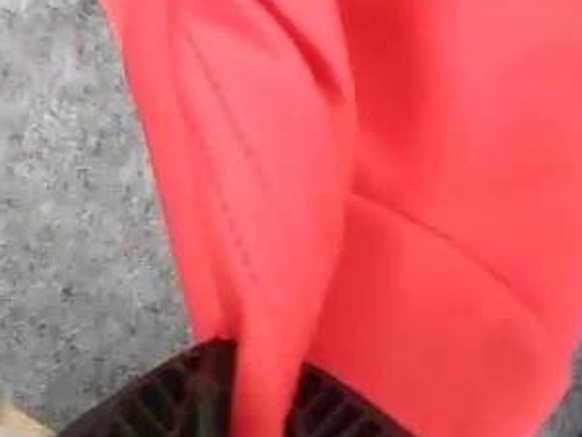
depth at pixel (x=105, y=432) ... 0.11 meters
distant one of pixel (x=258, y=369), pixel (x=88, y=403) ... pixel (x=88, y=403)
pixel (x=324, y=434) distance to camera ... 0.11 meters
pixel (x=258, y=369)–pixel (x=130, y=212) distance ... 0.10 meters
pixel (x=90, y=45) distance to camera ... 0.20 meters
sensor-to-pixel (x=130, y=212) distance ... 0.21 meters
